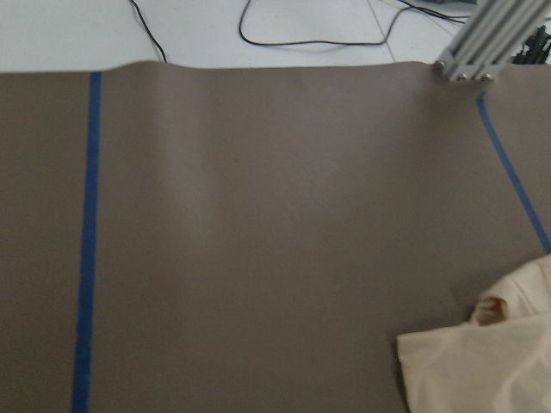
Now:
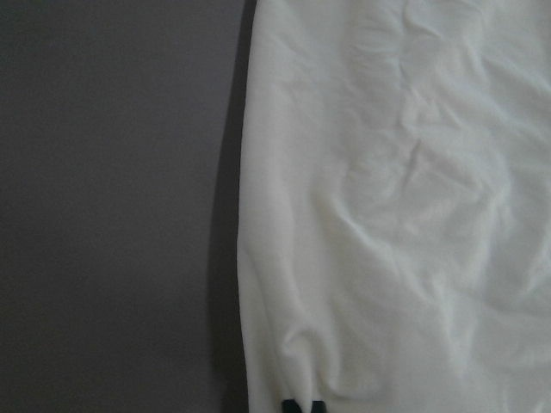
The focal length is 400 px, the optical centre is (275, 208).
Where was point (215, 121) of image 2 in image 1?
out of view
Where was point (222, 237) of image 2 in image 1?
out of view
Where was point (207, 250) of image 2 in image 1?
out of view
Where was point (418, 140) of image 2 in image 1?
out of view
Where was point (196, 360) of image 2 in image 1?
out of view
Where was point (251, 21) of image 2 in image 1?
out of view
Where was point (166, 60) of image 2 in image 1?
out of view
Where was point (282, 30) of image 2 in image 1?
out of view
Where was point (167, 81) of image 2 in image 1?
out of view
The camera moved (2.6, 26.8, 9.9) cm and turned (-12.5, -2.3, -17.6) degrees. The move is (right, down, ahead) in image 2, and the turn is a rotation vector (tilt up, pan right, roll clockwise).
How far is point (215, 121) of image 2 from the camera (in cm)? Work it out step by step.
Same point in image 1: out of view, so can't triangulate
Depth ≈ 17.6 cm
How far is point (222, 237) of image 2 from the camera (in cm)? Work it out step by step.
Same point in image 1: out of view, so can't triangulate
Depth ≈ 17.1 cm
